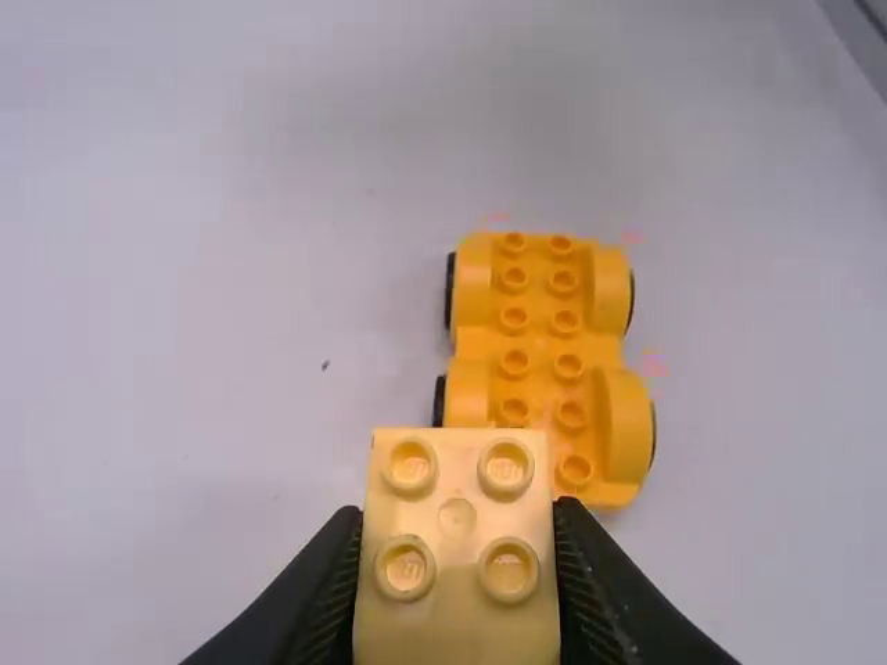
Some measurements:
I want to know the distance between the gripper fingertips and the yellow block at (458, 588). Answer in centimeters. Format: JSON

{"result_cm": 1.3}

